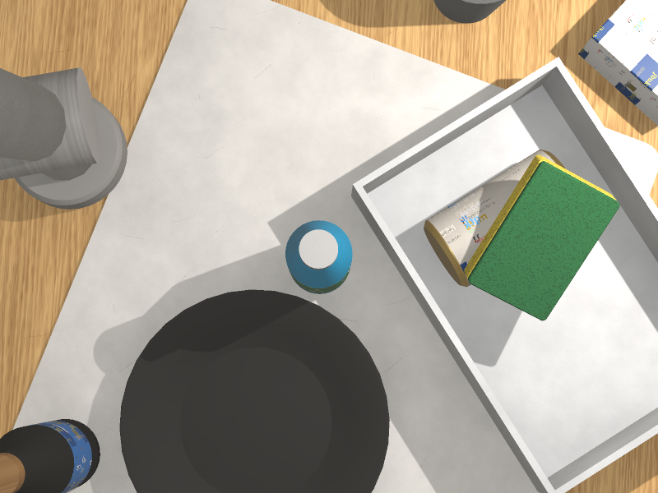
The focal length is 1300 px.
please estimate depth for the sponge near (540, 237)
Roughly is fine. Tell me briefly.
The depth is 41 in.
So how far away from us is the plate near (254, 402) in this picture? Roughly is fine. Tell me briefly.
Depth: 44 in.
From where this photo was taken, how far away is the bottle near (318, 256)? Roughly is fine. Tell me briefly.
Approximately 39 in.
Please estimate how far the bottle near (318, 256) lies from the sponge near (540, 237). Roughly is fine. Tell me briefly.
My estimate is 7 in.
Please tell me the depth of the spot at pixel (490, 280) as seen from the camera. Roughly is fine. Tell me briefly.
It's about 41 in away.
What is the distance between the camera and the spot at pixel (463, 19)? Roughly is fine. Tell me briefly.
I'd say 44 in.
90 in — is the spot at pixel (652, 375) closer than that to the camera? (Y/N)
Y
